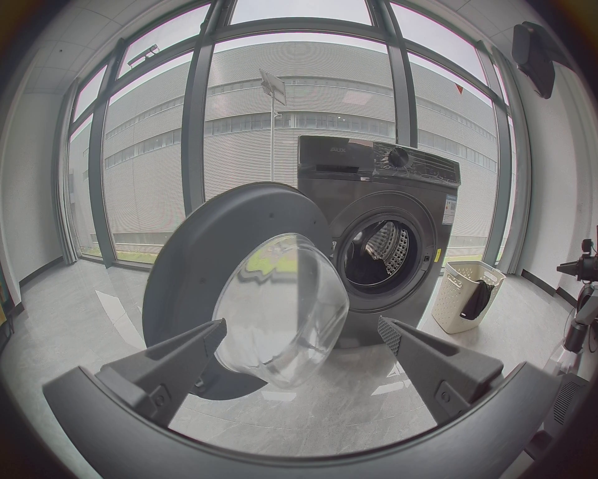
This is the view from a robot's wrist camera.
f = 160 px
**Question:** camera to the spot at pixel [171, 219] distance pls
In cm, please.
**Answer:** ~109 cm

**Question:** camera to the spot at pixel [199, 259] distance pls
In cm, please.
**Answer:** ~16 cm

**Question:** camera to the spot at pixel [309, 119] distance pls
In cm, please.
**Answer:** ~94 cm

